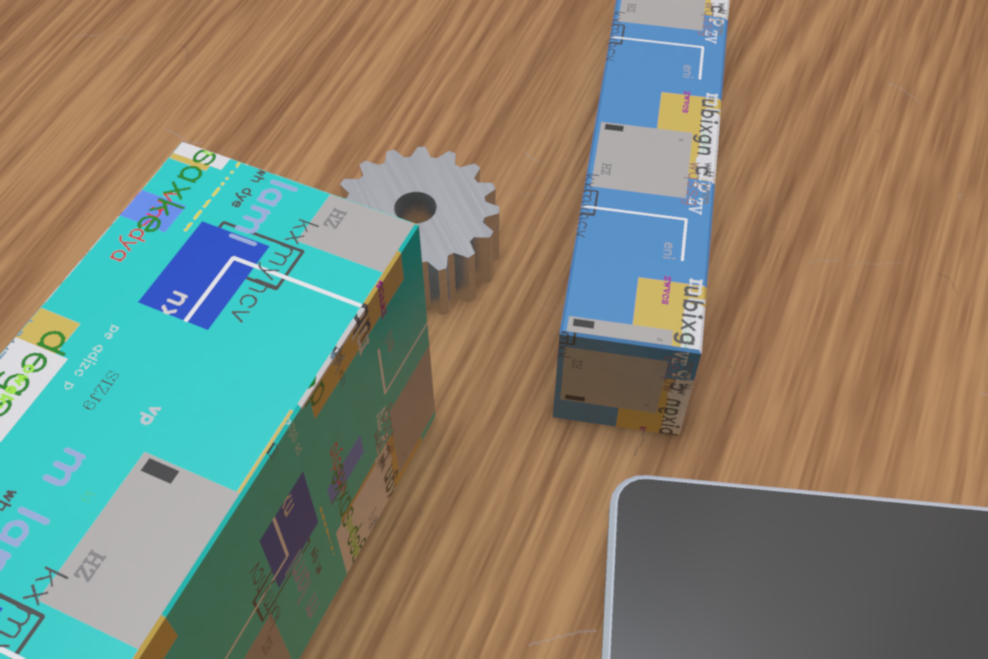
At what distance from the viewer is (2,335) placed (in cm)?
36.2

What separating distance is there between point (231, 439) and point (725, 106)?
0.261 metres

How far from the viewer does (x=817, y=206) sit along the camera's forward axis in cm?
39.3

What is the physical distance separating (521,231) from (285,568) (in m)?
0.164

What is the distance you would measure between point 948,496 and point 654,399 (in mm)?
92

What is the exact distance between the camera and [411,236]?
0.267 m

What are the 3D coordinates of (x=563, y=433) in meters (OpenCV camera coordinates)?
(0.021, 0.032, 0.340)

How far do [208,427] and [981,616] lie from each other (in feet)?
0.686

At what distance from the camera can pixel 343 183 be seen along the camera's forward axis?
36.8 centimetres

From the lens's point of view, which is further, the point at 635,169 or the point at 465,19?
the point at 465,19

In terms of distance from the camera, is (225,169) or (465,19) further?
(465,19)

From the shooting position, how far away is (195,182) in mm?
276

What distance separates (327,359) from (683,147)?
0.501ft

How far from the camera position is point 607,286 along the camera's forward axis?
314 mm

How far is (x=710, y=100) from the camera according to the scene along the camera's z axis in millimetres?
358

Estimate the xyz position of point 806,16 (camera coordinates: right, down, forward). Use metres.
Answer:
(0.127, -0.128, 0.453)

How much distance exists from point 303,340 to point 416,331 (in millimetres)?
52

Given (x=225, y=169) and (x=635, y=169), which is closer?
(x=225, y=169)

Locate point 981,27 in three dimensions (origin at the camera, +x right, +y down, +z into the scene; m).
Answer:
(0.197, -0.122, 0.449)

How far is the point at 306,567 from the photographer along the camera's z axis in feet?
0.914

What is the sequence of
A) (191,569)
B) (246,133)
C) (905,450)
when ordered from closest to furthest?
(191,569), (905,450), (246,133)

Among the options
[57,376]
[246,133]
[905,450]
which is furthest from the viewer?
[246,133]

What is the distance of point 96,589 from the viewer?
21.5cm
